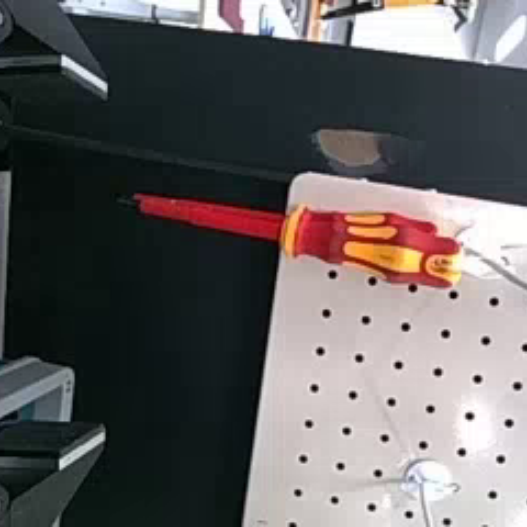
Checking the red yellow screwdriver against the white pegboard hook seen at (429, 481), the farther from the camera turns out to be the white pegboard hook.
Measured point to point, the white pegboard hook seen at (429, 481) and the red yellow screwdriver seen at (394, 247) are 21 cm apart.
